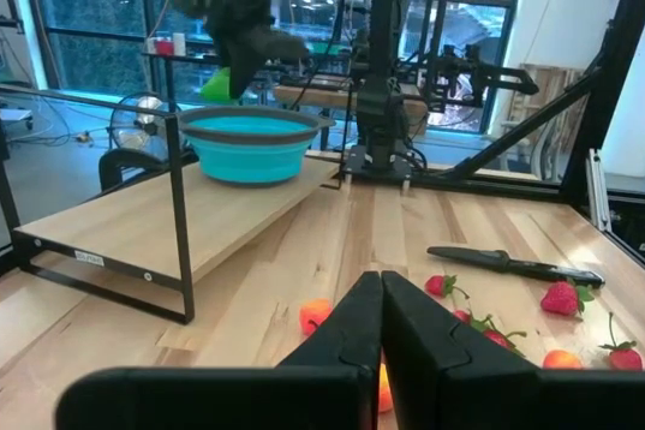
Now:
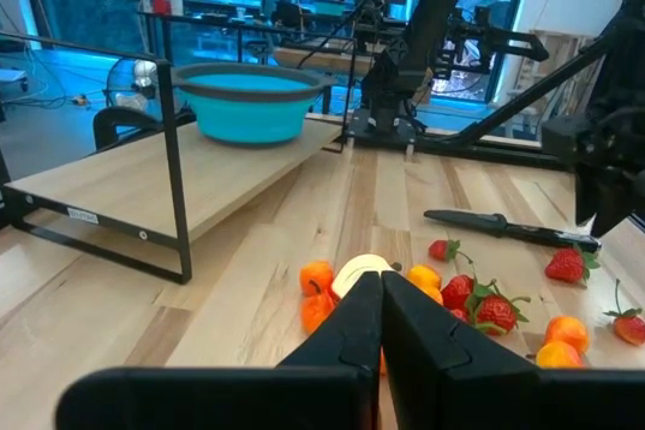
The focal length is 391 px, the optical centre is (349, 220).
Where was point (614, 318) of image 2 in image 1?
[609, 351]
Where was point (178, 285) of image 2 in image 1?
[181, 325]
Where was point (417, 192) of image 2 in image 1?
[414, 228]
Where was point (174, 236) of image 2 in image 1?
[178, 277]
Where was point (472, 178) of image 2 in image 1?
[468, 212]
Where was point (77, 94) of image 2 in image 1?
[81, 131]
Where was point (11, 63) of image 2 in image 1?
[18, 102]
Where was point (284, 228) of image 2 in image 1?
[284, 266]
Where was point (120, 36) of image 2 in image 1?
[124, 75]
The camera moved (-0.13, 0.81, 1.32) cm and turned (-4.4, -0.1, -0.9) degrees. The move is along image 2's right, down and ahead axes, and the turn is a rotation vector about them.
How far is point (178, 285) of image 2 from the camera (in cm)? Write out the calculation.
Same point in image 1: (181, 325)
Lens distortion: small
With the camera's turn undone = (181, 325) rotated by (4.4, 0.1, 0.9) degrees = (183, 291)
Shift in y = 291 − 285 = 6 px, too small to triangulate
Estimated depth ≈ 33.8 cm
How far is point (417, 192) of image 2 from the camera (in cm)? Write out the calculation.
Same point in image 1: (414, 228)
Lens distortion: small
With the camera's turn undone = (414, 228) rotated by (4.4, 0.1, 0.9) degrees = (415, 199)
Shift in y = 199 − 192 = 7 px, too small to triangulate
Estimated depth ≈ 56.1 cm
